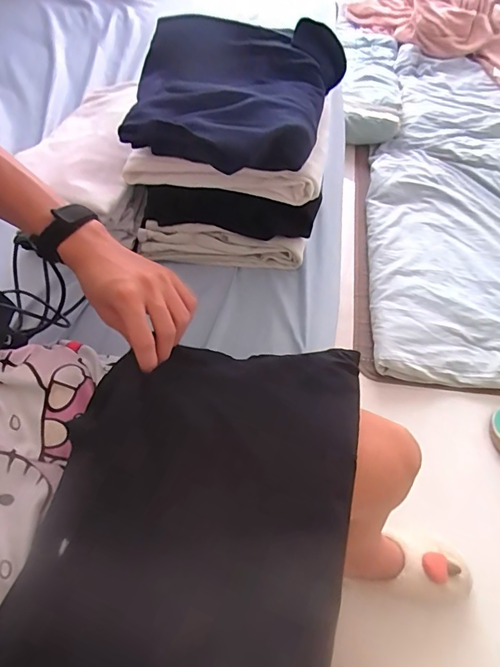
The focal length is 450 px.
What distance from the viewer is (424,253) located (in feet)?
4.089

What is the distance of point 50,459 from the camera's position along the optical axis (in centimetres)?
42.3

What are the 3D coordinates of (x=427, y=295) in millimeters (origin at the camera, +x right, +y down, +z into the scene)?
(456, -96, 1150)

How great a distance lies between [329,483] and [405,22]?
1.918 m

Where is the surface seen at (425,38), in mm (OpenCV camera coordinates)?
(669, -1125, 1708)

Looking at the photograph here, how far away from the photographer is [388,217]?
131.8 cm

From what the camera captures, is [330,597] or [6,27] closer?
[330,597]

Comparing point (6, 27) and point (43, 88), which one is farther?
point (6, 27)

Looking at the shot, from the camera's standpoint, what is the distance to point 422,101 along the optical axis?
154.4cm

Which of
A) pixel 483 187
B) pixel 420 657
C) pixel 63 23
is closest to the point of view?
pixel 420 657

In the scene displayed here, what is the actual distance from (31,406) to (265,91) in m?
0.436

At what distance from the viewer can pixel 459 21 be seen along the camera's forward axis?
5.620 ft

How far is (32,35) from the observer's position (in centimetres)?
109.3

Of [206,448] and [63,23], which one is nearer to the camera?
[206,448]

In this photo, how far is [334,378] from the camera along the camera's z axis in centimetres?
47.2

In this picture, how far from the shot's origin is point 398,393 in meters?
1.095

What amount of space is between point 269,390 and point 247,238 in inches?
10.46

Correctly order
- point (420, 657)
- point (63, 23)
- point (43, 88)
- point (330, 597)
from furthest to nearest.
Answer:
point (63, 23), point (43, 88), point (420, 657), point (330, 597)

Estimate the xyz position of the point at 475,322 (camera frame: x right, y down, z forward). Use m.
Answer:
(0.562, -0.028, 1.112)

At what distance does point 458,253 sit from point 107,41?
3.408 feet

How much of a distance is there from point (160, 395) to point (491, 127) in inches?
61.43

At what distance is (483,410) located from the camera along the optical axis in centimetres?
105.8

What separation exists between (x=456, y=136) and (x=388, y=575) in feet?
4.363
